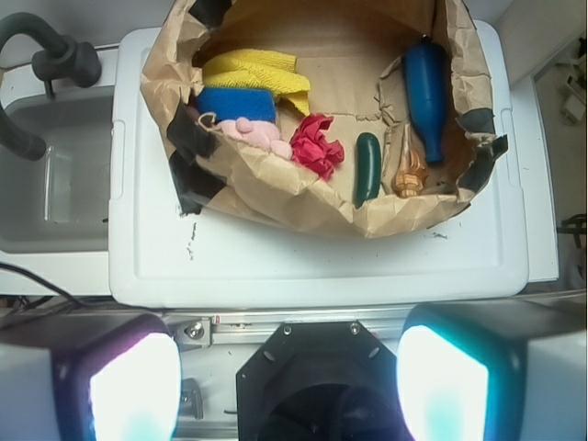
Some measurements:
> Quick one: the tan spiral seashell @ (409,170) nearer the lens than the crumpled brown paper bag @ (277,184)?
no
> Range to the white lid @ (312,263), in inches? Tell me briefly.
Looks like 11 inches.
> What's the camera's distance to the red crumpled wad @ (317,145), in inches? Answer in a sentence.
That's 10 inches.
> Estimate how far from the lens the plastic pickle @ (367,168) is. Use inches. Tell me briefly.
Approximately 11 inches.
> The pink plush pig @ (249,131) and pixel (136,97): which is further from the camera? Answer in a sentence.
The farther one is pixel (136,97).
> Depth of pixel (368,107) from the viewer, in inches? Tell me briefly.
Close to 12 inches.
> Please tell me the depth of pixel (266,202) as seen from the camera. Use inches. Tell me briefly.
About 8 inches.
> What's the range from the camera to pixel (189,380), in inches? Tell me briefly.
Depth: 11 inches.
